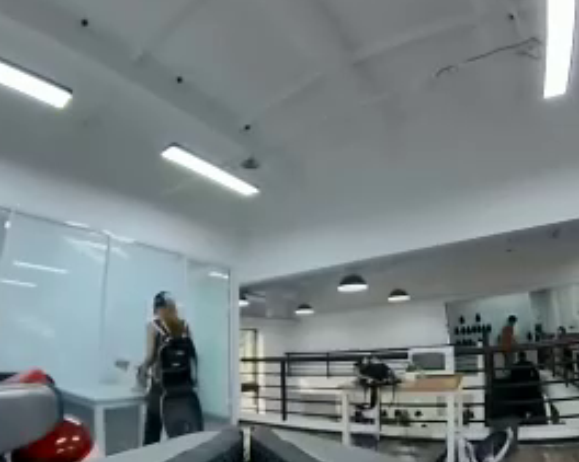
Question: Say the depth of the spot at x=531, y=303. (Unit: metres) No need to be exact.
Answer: 5.54 metres, roughly.

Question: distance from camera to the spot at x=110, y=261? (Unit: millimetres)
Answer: That's 3283 millimetres.

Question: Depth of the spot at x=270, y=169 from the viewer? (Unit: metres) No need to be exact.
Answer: I'd say 4.67 metres.

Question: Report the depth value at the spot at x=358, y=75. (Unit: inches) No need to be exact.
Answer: Roughly 131 inches from the viewpoint.

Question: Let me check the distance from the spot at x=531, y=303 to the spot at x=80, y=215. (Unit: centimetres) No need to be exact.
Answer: Roughly 739 centimetres in a straight line.

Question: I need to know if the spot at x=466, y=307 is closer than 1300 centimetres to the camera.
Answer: yes

